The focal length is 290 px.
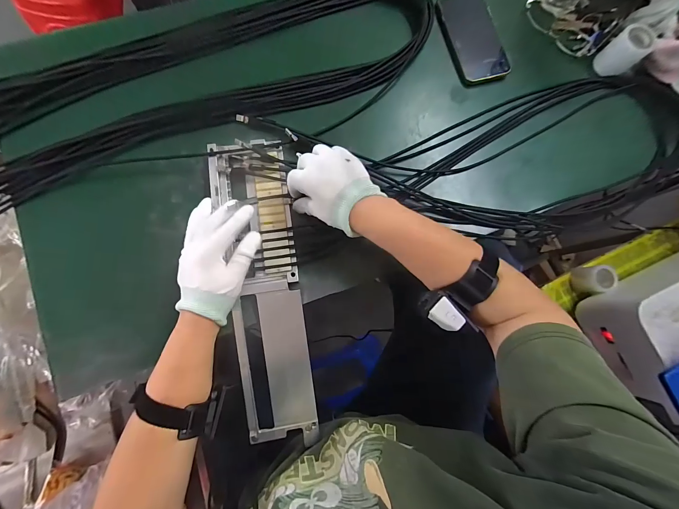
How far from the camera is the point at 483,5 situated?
468 millimetres

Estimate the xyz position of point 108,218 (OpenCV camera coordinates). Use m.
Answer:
(-0.313, -0.049, 0.388)

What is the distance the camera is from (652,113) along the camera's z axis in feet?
1.47

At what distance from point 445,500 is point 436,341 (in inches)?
9.70

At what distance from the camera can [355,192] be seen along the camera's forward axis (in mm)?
320

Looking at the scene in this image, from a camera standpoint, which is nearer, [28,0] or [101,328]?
[101,328]

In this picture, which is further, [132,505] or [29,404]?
[29,404]

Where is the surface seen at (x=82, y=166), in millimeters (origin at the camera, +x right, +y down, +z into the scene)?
(-348, -119, 389)

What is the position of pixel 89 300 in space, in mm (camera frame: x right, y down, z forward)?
(-318, 58, 364)

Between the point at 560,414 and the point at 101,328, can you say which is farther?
the point at 101,328

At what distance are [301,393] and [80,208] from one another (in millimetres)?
382

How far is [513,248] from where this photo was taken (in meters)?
1.21

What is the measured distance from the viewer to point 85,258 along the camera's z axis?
1.228 feet

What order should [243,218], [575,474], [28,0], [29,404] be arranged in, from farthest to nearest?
[28,0] → [29,404] → [243,218] → [575,474]

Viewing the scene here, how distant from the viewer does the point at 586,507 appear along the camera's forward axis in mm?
169

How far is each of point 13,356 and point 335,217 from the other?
1.708ft

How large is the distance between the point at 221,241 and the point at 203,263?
1.29 inches

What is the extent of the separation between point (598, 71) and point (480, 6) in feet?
0.73

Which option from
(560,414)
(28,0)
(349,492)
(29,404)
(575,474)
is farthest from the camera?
(28,0)

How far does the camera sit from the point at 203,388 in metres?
0.33

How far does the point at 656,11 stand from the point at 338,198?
0.61m

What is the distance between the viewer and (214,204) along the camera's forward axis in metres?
0.38

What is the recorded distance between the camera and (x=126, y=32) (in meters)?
0.45
